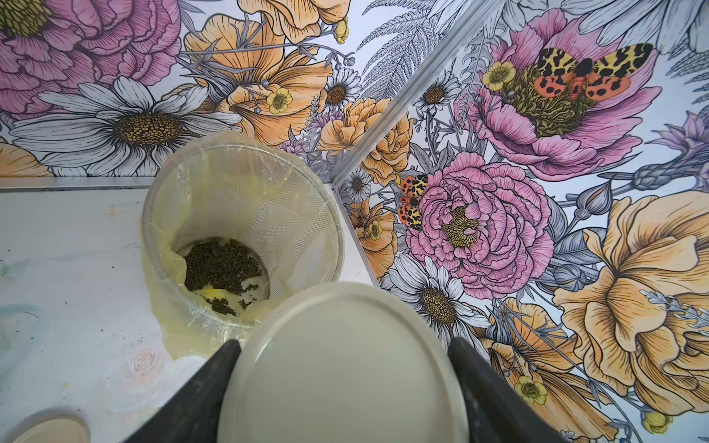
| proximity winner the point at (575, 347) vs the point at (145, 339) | the point at (145, 339) |
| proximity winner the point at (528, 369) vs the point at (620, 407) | the point at (620, 407) |
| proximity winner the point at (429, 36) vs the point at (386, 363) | the point at (386, 363) |
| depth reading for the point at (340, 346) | 8.5 cm |
